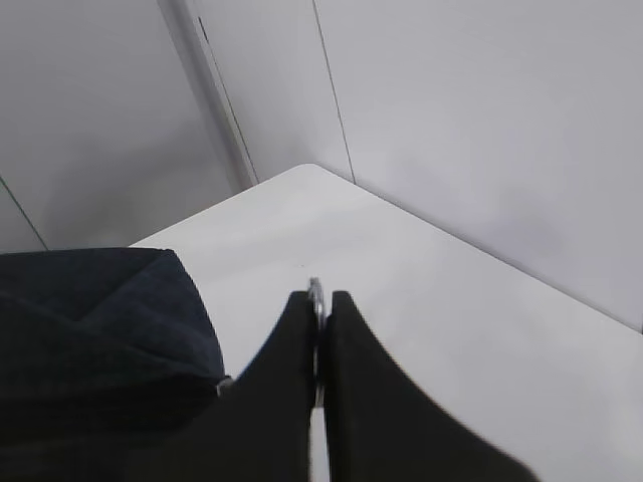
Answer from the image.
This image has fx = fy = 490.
Question: What distance separates the point at (63, 175) from the camera? (in meters)
Answer: about 1.015 m

Question: Find the depth of the point at (162, 138). (in meters)
Answer: about 1.070 m

Question: Quick one: the point at (559, 288) or the point at (375, 146), which is farther out from the camera?
Answer: the point at (375, 146)

Question: I want to know how far the point at (565, 252) is from the camera. (in meters)
Answer: about 0.418 m

Question: If you measured straight from the point at (375, 146) to the point at (162, 138) with a ruler, what would you get? (in meters)
Answer: about 0.636 m

